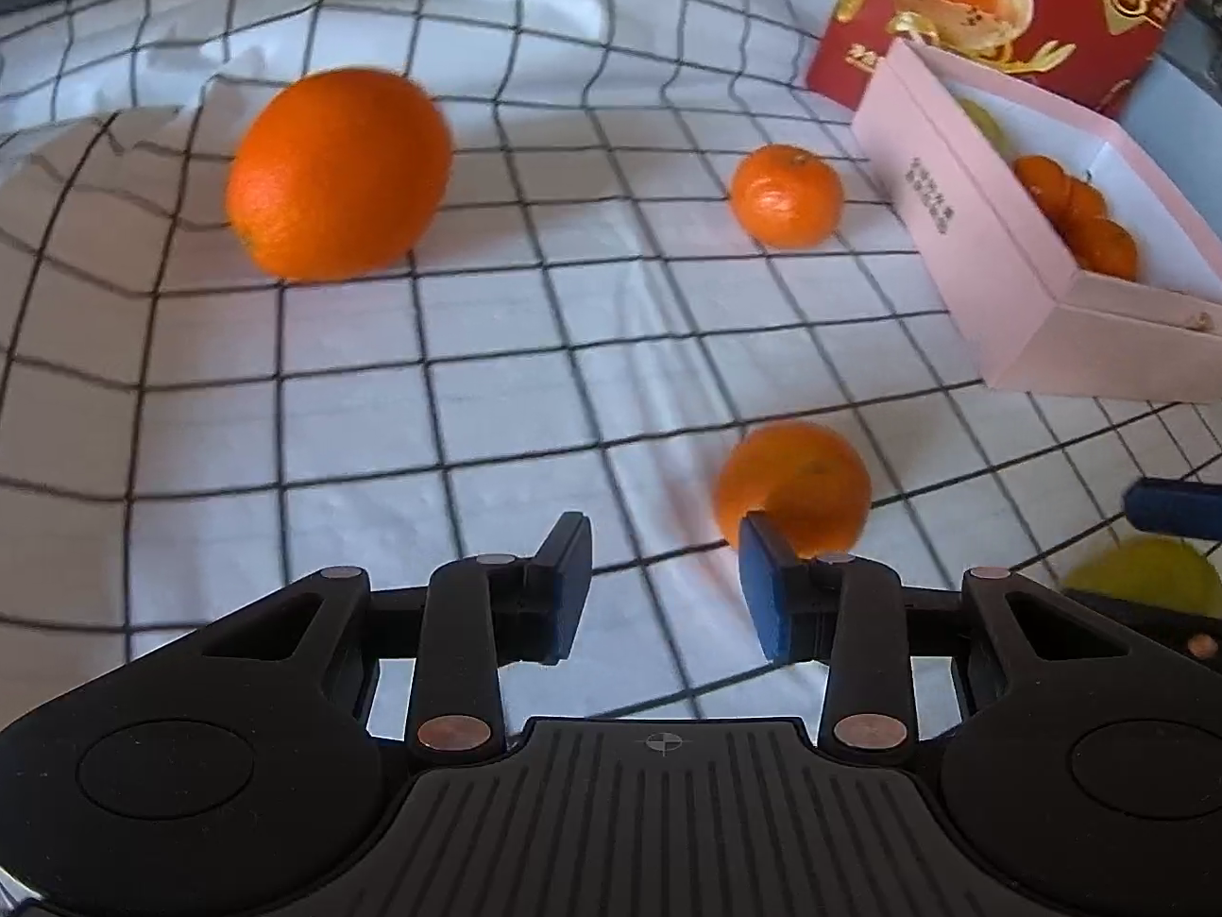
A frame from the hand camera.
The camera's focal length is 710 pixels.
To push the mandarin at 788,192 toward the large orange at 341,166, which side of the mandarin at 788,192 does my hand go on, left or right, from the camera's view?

right

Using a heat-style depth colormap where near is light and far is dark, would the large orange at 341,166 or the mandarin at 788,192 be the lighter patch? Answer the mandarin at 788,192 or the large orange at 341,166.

the large orange

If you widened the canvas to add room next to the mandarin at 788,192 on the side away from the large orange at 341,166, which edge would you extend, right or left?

right

